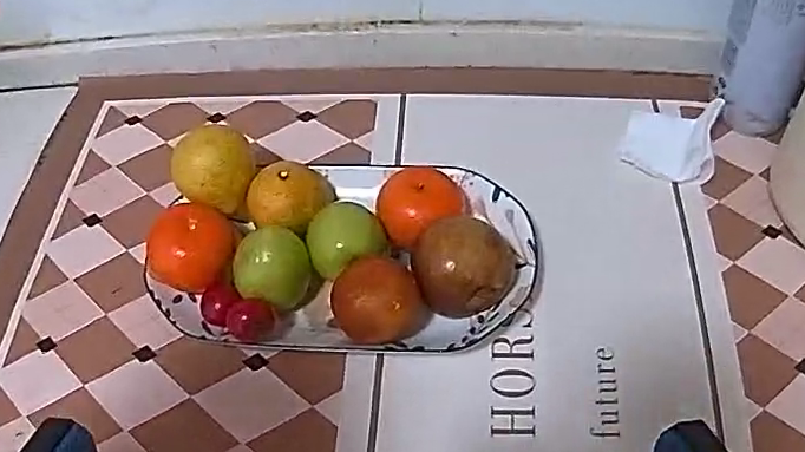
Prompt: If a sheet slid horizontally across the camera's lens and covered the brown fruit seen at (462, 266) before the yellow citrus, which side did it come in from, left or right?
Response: right

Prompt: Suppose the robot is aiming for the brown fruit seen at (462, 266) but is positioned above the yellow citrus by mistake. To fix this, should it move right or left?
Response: right

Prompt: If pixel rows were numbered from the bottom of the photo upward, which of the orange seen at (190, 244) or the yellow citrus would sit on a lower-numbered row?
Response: the orange

